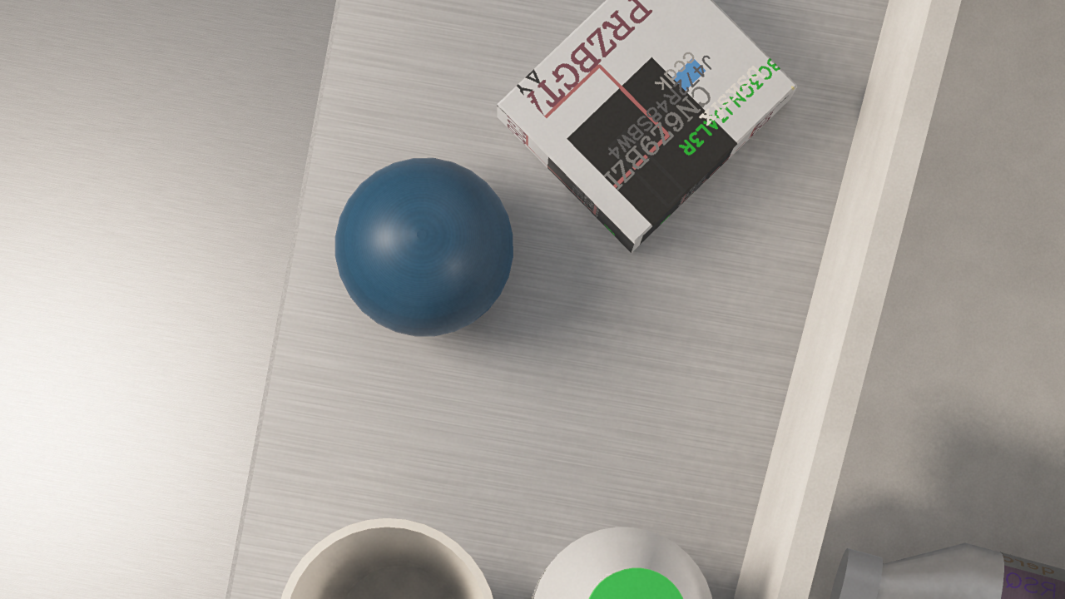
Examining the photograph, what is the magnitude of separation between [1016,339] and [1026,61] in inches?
4.26

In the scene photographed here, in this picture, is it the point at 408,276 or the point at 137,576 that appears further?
the point at 137,576

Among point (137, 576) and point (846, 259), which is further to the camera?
point (137, 576)

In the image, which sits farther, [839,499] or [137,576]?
[137,576]

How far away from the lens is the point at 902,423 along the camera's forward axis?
3.370ft

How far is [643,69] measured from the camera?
1.017m

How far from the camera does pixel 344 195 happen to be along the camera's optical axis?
103.9cm

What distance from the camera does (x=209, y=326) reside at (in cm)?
173.2

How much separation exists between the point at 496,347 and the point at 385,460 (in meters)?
0.061

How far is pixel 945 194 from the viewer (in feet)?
3.404

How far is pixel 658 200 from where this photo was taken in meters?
1.011

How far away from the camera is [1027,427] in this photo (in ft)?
3.371

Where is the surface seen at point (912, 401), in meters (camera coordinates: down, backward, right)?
(0.039, -1.028, 0.145)

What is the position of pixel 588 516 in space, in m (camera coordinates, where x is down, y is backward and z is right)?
(0.083, -1.025, 0.021)

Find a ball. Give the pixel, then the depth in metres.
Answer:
(424, 246), 0.970 metres

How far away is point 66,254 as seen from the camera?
5.697 ft

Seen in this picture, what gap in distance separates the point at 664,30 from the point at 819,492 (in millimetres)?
234

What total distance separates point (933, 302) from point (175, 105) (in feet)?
2.700
